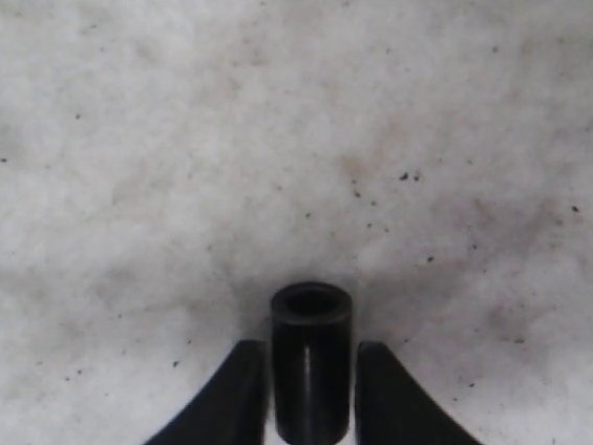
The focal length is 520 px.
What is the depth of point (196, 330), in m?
0.122
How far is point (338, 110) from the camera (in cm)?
10.4
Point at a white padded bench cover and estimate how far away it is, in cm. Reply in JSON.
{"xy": [123, 156], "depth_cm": 10.5}
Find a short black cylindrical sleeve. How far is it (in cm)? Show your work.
Position in the image: (312, 361)
Edges: (272, 366), (350, 366)
Size in pixels = 350 - 272 = 78 px
Real size ≈ 1.7 cm
Depth = focal length · real size / size in pixels = 520 · 1.7 / 78 = 11.3 cm
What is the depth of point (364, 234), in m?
0.115
